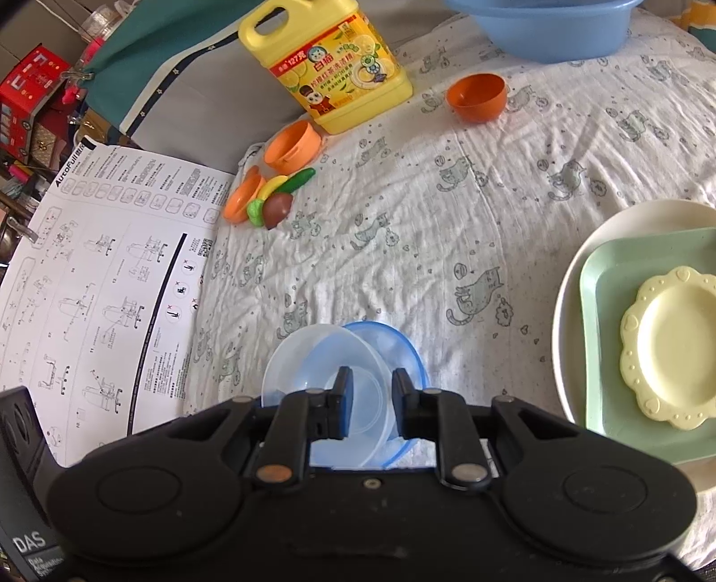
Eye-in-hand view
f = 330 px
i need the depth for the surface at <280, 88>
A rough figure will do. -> 522 millimeters
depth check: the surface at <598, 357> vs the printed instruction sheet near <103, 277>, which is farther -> the printed instruction sheet near <103, 277>
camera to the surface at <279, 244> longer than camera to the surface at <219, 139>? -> no
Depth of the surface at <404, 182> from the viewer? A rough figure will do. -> 327 millimeters
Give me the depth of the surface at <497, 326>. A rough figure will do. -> 220 millimeters
